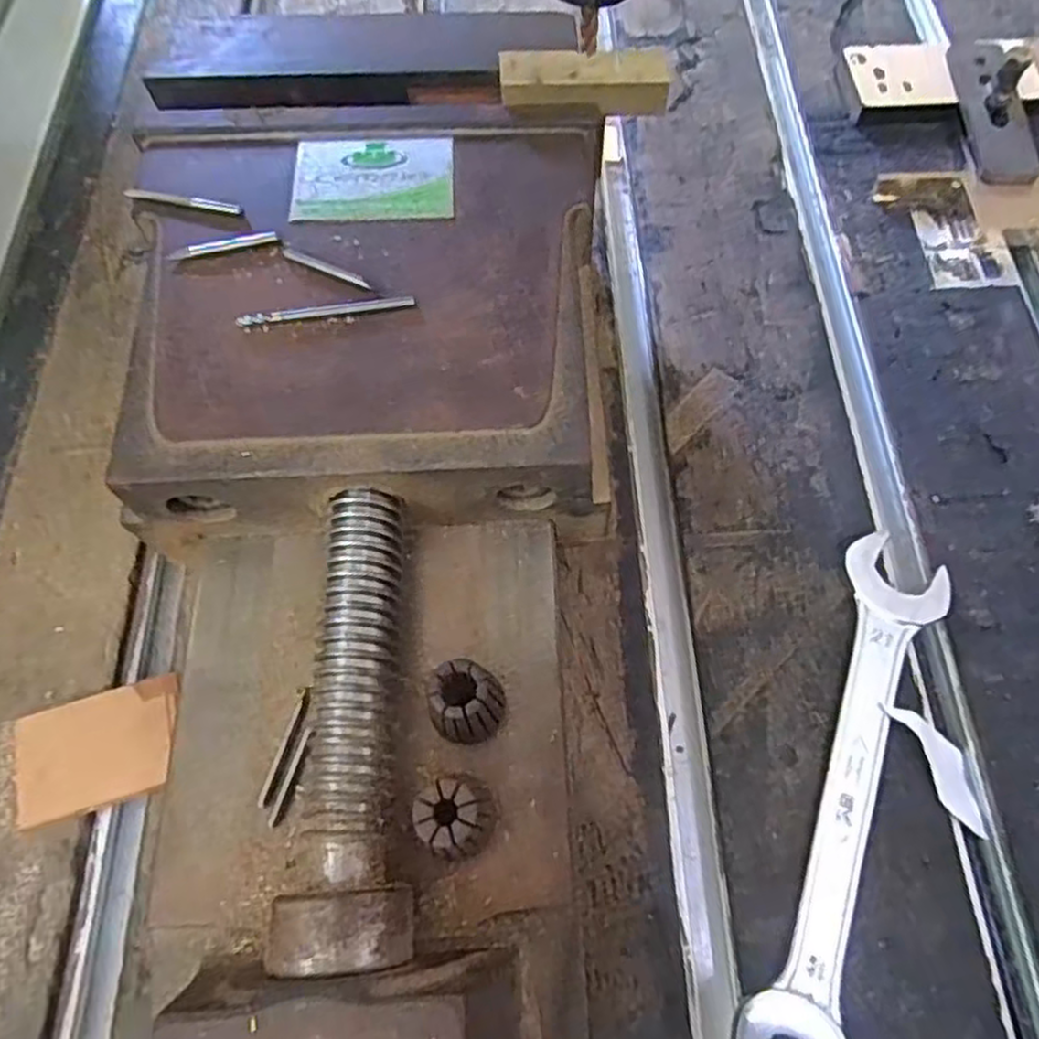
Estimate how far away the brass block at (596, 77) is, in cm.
24.2
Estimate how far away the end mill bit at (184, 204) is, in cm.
22.3
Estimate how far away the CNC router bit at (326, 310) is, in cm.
20.8
